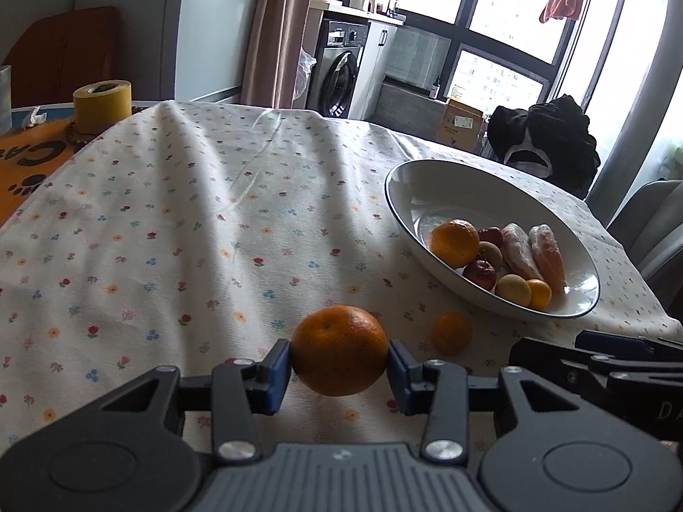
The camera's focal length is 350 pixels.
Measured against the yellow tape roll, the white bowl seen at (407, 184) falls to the right in the image.
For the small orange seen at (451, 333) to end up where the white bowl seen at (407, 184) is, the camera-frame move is 6 mm left, 111 mm up and 105 mm forward.
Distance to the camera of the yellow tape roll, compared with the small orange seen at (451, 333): farther.
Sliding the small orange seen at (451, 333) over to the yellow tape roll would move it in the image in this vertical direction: up.
